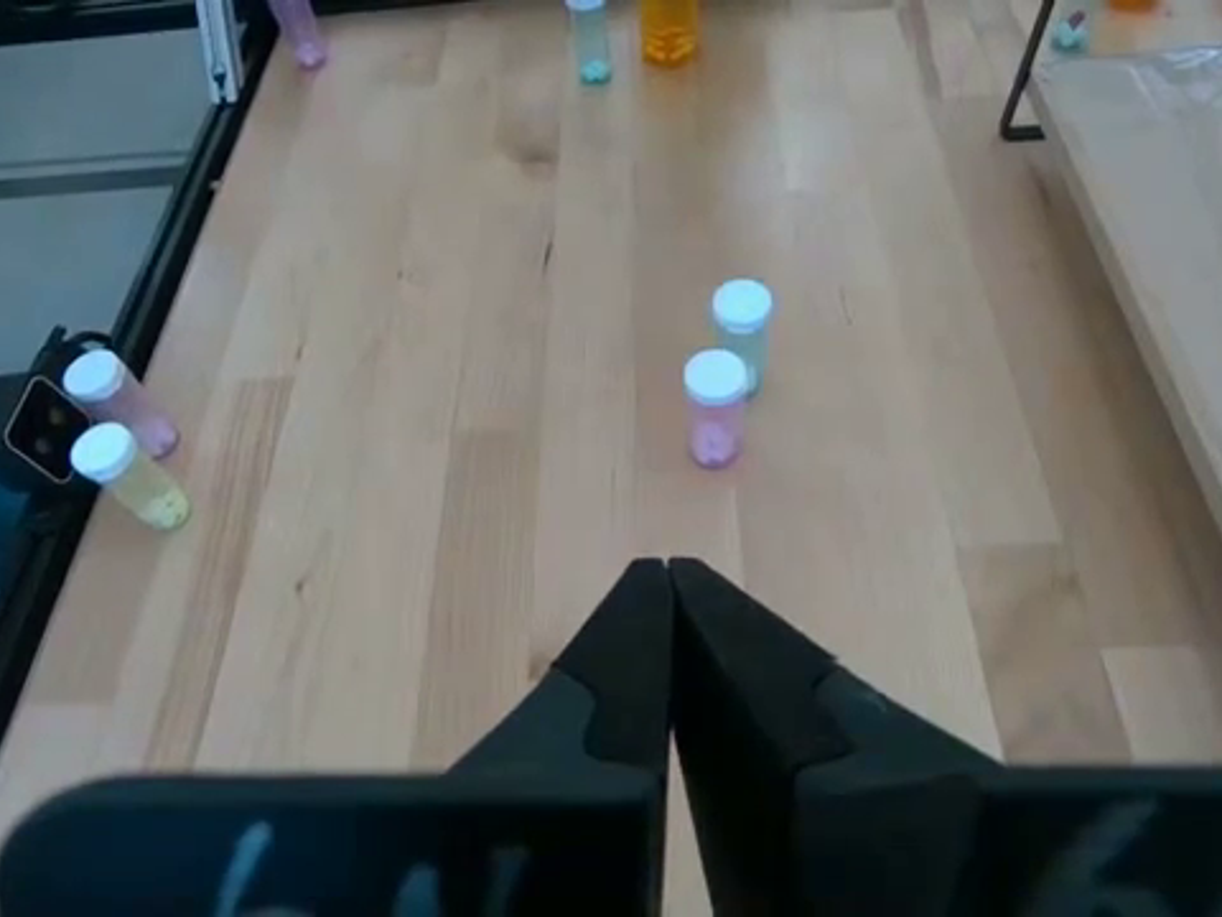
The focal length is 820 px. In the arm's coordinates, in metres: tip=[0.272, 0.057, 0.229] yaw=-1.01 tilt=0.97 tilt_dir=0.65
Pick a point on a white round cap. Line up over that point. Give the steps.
White round cap: at (105, 447)
Spot straight below the gripper: (710, 862)
Gap right in the picture ~ -0.258 m
Gap up in the picture ~ 0.161 m
Picture right, in the arm's axes = (cos(yaw), sin(yaw)) = (cos(-1.01), sin(-1.01)) = (0.532, -0.847)
Picture up, in the arm's axes = (-sin(yaw), cos(yaw)) = (0.847, 0.532)
Move = gap right * picture right + gap up * picture up = -0.258 * (0.532, -0.847) + 0.161 * (0.847, 0.532) = (-0.001, 0.304) m
New position = tip + move = (0.272, 0.057) + (-0.001, 0.304) = (0.271, 0.361) m
Length of the move = sqrt((-0.001)**2 + 0.304**2) = 0.304 m
Lined up already (within 0.02 m)? 0.304 >= 0.02, so no
